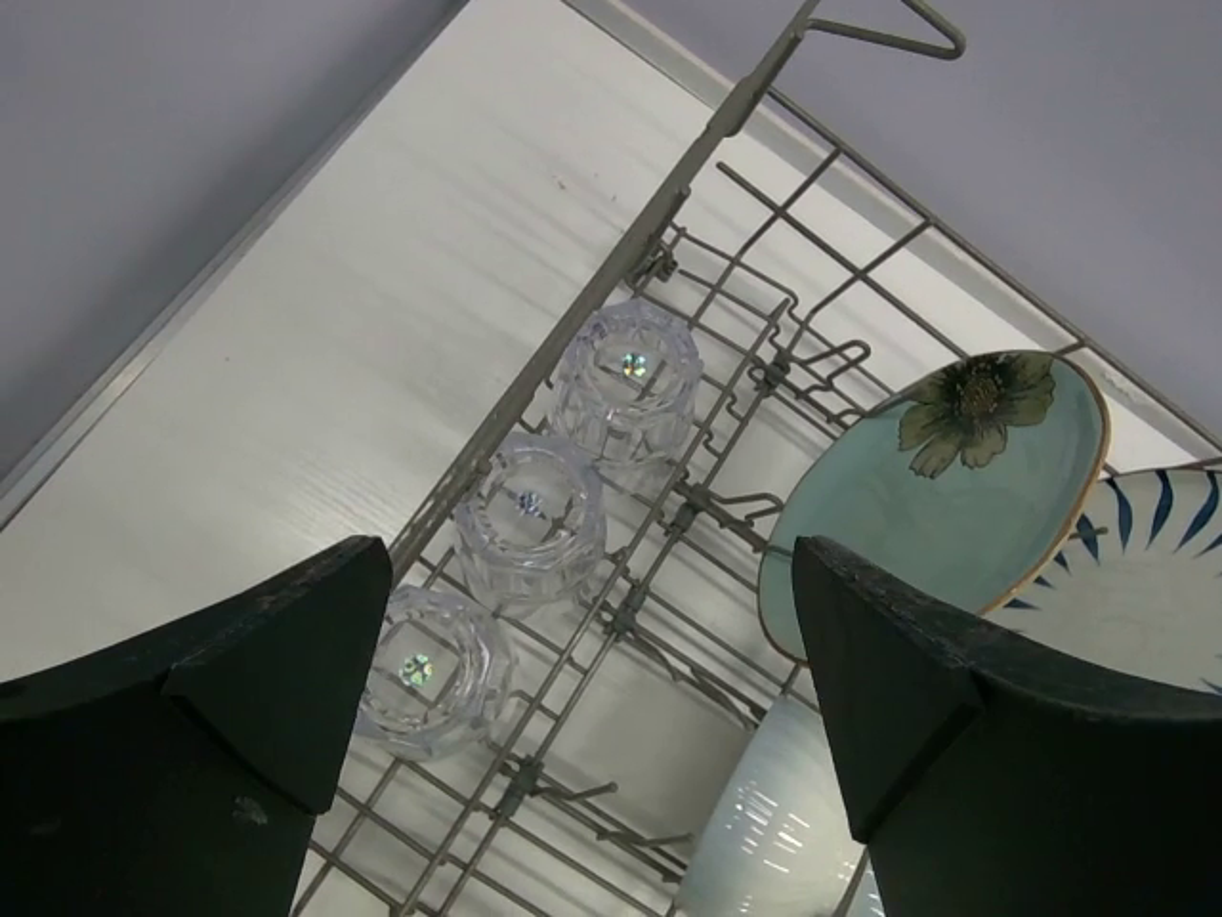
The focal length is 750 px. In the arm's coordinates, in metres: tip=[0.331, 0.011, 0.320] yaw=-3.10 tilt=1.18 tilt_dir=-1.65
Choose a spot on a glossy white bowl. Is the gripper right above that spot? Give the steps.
Glossy white bowl: pixel (778, 854)
Spot straight below the gripper: (483, 621)
Gap right in the picture ≈ 0.134 m
Gap up in the picture ≈ -0.102 m
Picture right, in the arm's axes = (cos(yaw), sin(yaw)) = (cos(-3.10), sin(-3.10)) = (-0.999, -0.042)
Picture up, in the arm's axes = (-sin(yaw), cos(yaw)) = (0.042, -0.999)
Move = gap right × picture right + gap up × picture up = 0.134 × (-0.999, -0.042) + (-0.102) × (0.042, -0.999) = (-0.138, 0.096) m
Goal = tip + move = (0.331, 0.011) + (-0.138, 0.096) = (0.193, 0.107) m
Length of the move = √((-0.138)² + 0.096²) = 0.168 m
Lined up (within 0.02 m)? 0.168 ≥ 0.02, so no
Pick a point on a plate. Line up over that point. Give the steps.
Plate: pixel (957, 486)
Spot straight below the gripper: (483, 621)
Gap right in the picture ≈ 0.228 m
Gap up in the picture ≈ 0.066 m
Picture right, in the arm's axes = (cos(yaw), sin(yaw)) = (cos(-3.10), sin(-3.10)) = (-0.999, -0.042)
Picture up, in the arm's axes = (-sin(yaw), cos(yaw)) = (0.042, -0.999)
Move = gap right × picture right + gap up × picture up = 0.228 × (-0.999, -0.042) + 0.066 × (0.042, -0.999) = (-0.225, -0.076) m
Goal = tip + move = (0.331, 0.011) + (-0.225, -0.076) = (0.106, -0.065) m
Length of the move = √((-0.225)² + (-0.076)²) = 0.237 m
Lined up before moving (within 0.02 m)? 0.237 ≥ 0.02, so no
